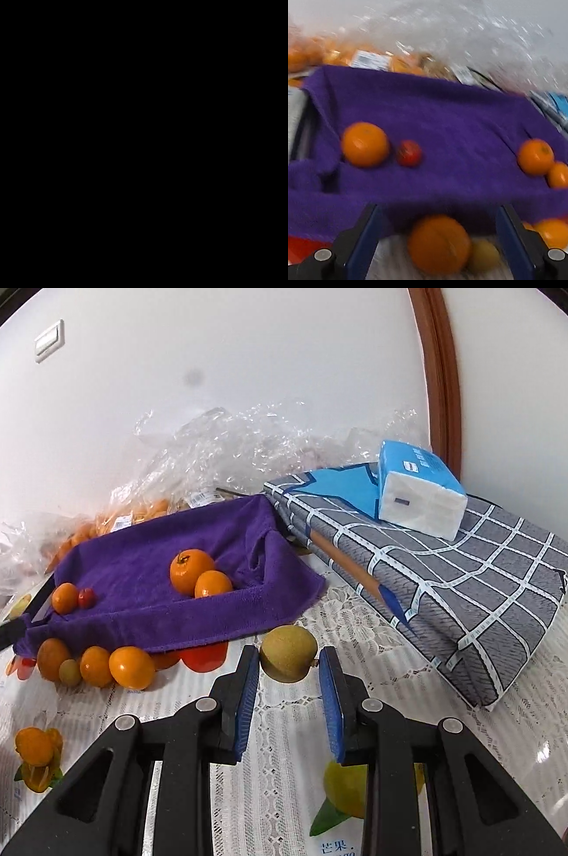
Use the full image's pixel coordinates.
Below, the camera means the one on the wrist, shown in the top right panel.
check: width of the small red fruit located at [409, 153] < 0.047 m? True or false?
true
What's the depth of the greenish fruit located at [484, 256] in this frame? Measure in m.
0.151 m
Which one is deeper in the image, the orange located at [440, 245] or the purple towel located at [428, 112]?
the purple towel
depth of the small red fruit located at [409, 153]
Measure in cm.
20.8 cm
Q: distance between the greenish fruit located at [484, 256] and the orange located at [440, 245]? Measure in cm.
3.8 cm
